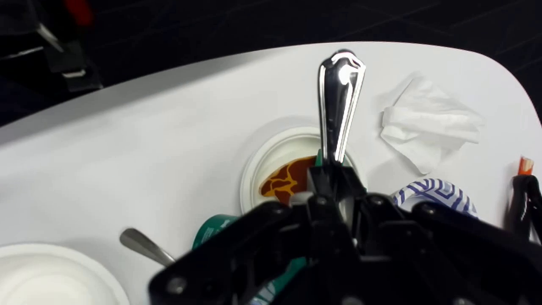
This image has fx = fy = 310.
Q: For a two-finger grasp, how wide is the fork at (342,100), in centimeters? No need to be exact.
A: Just about 2 centimeters.
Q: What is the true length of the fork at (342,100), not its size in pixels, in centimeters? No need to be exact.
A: I'd put the fork at (342,100) at 5 centimeters.
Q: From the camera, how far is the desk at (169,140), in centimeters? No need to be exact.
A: Looks like 33 centimeters.
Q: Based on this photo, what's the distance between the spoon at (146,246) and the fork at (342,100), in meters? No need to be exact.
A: About 0.26 meters apart.
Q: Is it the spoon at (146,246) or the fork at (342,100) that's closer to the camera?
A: The fork is the nearer one.
